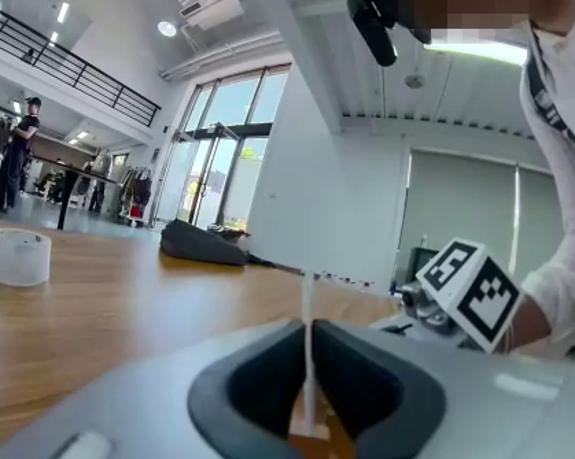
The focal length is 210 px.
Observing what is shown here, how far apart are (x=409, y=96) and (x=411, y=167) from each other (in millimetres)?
1022

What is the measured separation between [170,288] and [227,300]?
0.124m

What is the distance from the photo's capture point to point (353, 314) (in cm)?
48.5

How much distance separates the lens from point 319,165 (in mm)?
3102

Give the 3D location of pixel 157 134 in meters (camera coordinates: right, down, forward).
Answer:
(-3.554, -2.497, 4.831)

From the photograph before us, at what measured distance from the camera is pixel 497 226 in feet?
6.848

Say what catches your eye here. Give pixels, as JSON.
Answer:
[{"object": "card", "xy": [306, 328]}]

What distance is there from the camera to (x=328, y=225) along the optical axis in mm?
2962

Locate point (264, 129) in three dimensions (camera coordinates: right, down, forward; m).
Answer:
(-0.485, -1.988, 3.856)

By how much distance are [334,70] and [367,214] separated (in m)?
1.936

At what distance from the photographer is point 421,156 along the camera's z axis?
2.604 metres

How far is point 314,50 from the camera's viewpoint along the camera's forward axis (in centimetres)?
169.1

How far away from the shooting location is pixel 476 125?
2.047m

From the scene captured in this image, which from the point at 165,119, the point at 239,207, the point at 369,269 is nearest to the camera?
the point at 369,269

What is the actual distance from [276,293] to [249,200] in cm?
343.2

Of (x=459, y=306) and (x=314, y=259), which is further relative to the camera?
(x=314, y=259)

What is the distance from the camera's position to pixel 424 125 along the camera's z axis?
8.031 ft

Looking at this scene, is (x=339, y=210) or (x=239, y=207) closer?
(x=339, y=210)
